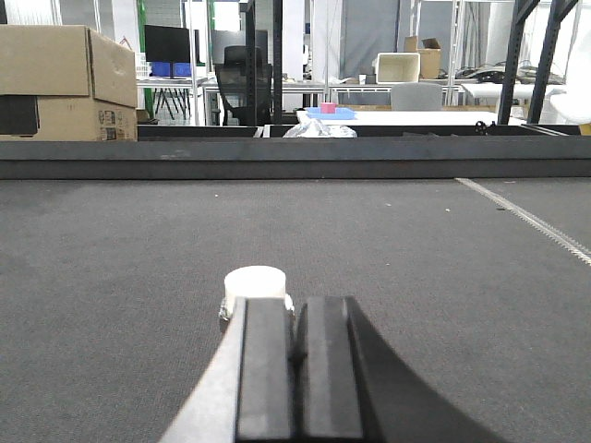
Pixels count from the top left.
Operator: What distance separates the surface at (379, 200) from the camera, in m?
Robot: 0.811 metres
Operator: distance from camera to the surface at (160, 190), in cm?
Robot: 87.1 centimetres
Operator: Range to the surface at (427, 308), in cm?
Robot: 46.8 centimetres
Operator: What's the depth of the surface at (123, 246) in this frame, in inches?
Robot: 24.5 inches
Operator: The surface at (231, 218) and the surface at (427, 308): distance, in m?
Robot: 0.363 metres
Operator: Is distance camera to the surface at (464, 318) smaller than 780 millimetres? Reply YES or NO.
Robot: YES
